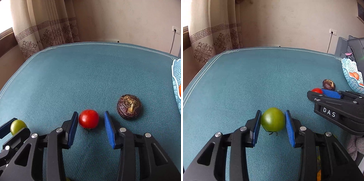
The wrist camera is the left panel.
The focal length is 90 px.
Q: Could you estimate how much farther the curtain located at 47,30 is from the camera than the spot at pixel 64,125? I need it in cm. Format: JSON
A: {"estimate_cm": 38.7}
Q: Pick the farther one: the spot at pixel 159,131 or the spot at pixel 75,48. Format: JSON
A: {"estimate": "spot at pixel 75,48"}
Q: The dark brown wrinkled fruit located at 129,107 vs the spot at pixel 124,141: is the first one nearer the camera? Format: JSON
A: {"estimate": false}
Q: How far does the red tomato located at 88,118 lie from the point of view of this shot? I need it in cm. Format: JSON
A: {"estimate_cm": 10.6}
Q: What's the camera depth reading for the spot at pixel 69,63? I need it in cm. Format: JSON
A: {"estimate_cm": 23.9}
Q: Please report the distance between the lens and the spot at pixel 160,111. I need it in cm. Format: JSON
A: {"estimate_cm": 11.3}
